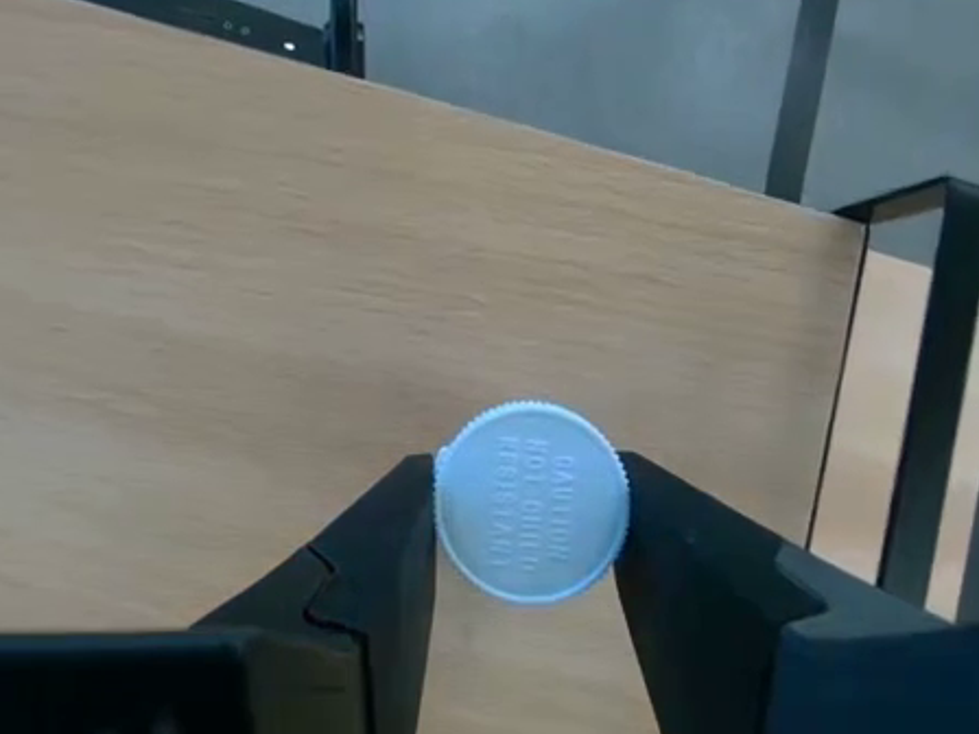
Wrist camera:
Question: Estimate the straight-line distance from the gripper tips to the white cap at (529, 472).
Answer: 0.7 in

